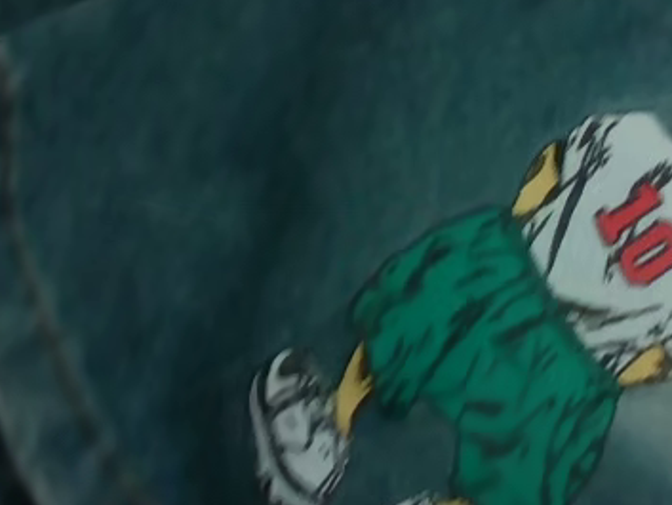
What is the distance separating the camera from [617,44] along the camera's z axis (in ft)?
0.89

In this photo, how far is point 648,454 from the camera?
0.790 ft

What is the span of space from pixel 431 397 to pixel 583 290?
4.8 centimetres

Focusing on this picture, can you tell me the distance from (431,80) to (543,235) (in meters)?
0.04

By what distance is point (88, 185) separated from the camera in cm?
19.6

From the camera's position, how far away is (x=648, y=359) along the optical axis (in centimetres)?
24.9

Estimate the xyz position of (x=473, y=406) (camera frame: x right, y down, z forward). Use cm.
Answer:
(2.6, 3.0, 22.3)

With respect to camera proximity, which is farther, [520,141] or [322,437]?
[520,141]

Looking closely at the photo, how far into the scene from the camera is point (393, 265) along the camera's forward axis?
222 mm

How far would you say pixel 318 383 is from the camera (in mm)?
208

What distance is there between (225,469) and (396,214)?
0.200 feet

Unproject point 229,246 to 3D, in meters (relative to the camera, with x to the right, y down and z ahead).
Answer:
(-0.019, -0.001, 0.208)

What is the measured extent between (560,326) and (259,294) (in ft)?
0.23

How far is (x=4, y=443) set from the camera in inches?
7.13

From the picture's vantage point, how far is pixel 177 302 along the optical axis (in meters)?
0.20

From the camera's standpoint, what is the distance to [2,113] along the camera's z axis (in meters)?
0.19

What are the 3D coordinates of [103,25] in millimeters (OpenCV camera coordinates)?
(-41, -40, 208)

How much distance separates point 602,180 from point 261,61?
3.29 inches

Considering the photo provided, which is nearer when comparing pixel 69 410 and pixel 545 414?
pixel 69 410

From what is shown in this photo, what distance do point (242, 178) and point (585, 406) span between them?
0.279 feet

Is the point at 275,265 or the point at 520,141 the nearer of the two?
the point at 275,265
